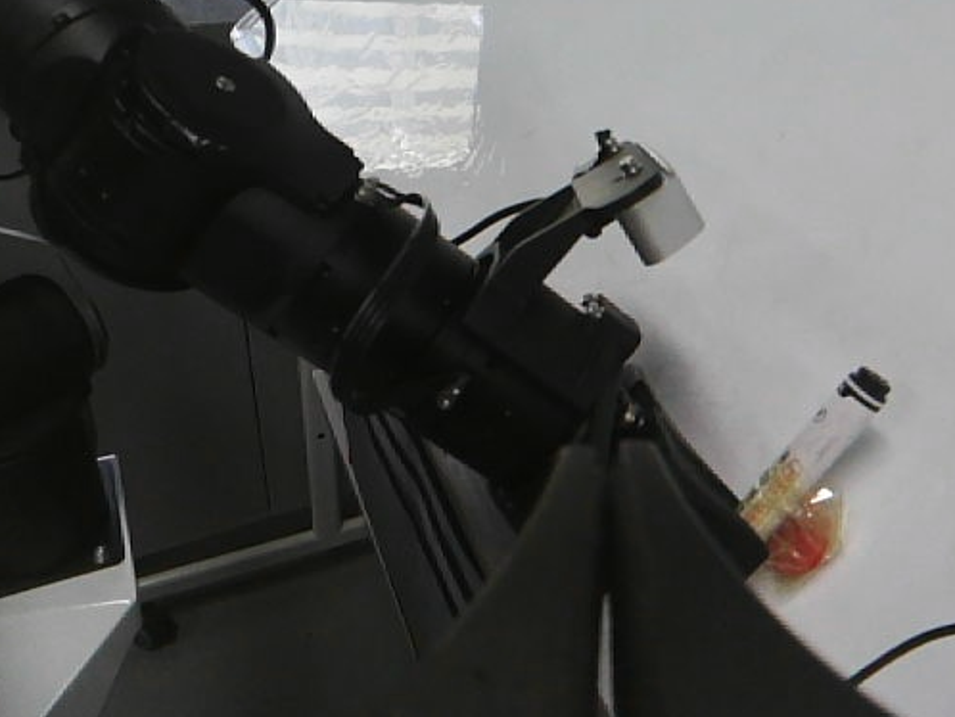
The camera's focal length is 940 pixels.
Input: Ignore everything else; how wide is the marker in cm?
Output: 1.6 cm.
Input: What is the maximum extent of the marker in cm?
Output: 7.1 cm.
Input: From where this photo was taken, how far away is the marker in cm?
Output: 33.7 cm.
